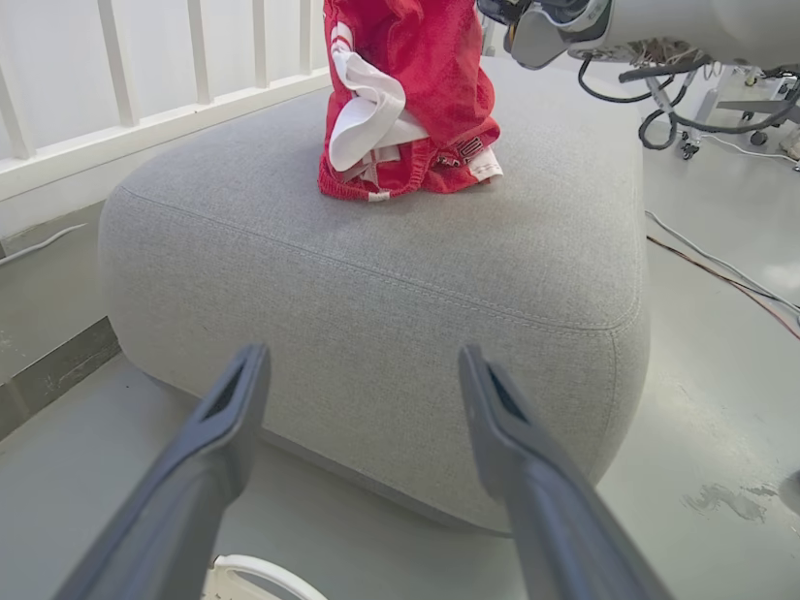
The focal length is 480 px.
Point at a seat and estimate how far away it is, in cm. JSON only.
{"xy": [359, 282], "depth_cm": 37.4}
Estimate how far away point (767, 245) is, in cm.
136.6
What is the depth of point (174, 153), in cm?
48.3
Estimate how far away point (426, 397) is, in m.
0.376
